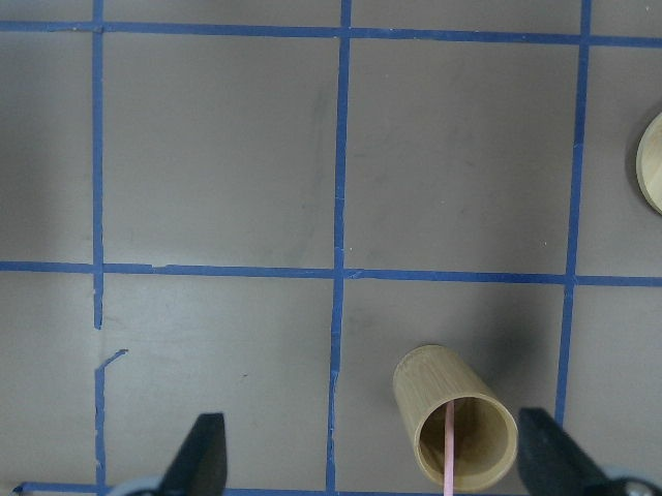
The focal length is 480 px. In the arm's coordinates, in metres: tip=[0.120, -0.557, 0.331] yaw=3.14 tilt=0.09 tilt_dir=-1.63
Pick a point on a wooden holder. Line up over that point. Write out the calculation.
Wooden holder: pixel (430, 377)
Going straight down, the gripper lands at: (344, 296)
Error right in the picture ≈ 0.071 m
Error up in the picture ≈ -0.064 m
Picture right, in the arm's axes = (cos(yaw), sin(yaw)) = (cos(3.14), sin(3.14)) = (-1.000, 0.002)
Picture up, in the arm's axes = (-sin(yaw), cos(yaw)) = (-0.002, -1.000)
Move = error right × picture right + error up × picture up = 0.071 × (-1.000, 0.002) + (-0.064) × (-0.002, -1.000) = (-0.071, 0.064) m
New position = tip + move = (0.120, -0.557) + (-0.071, 0.064) = (0.049, -0.493) m
Distance to move = √((-0.071)² + 0.064²) = 0.096 m
Lined up already (within 0.02 m)? 0.096 ≥ 0.02, so no
